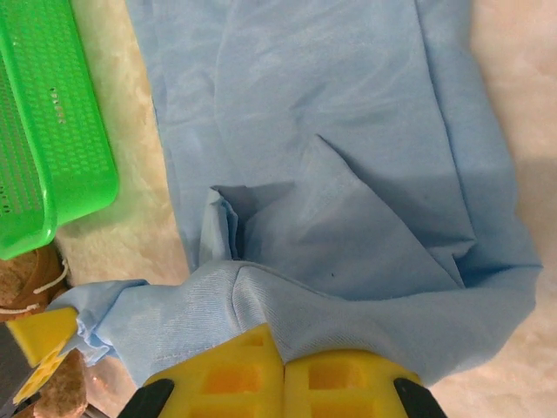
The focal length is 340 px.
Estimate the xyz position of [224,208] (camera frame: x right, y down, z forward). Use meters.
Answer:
(-0.045, -0.003, 0.284)

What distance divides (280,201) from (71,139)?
10.61 inches

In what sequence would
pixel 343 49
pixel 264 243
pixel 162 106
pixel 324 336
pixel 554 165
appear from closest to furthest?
pixel 324 336, pixel 554 165, pixel 343 49, pixel 264 243, pixel 162 106

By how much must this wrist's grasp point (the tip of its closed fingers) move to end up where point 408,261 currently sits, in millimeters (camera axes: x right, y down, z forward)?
(75, -7, 104)

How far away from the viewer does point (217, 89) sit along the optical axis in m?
0.268

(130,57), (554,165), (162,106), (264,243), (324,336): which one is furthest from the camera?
(130,57)

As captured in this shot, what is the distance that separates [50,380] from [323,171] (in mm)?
528

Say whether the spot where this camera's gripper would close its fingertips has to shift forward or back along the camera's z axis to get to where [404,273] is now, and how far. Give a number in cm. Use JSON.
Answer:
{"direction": "forward", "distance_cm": 10.5}

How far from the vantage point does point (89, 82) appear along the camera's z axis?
1.364ft

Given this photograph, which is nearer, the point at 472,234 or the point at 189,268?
the point at 472,234

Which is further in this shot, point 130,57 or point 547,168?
point 130,57

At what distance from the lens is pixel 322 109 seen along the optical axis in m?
0.229

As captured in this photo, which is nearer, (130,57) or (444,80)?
(444,80)

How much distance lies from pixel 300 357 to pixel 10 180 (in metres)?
0.604

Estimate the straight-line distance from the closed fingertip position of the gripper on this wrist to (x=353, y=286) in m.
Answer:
0.127

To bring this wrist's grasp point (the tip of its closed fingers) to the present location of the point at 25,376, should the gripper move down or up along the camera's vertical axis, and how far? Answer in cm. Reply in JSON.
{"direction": "down", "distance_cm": 6.8}

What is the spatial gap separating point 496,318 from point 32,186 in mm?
615

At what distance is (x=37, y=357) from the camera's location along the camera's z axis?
21.9cm

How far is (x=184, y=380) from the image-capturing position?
0.063 meters

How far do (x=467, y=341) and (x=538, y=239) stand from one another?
0.326 feet

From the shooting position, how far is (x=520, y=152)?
0.602 feet

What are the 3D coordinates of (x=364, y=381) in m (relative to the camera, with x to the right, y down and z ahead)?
(0.016, 0.032, 0.064)

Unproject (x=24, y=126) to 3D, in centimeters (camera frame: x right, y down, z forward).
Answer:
(-24.7, -8.4, 32.9)

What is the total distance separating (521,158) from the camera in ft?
0.603

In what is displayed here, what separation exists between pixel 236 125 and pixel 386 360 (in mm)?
227

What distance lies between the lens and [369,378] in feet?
0.209

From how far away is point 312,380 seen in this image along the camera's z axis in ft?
0.227
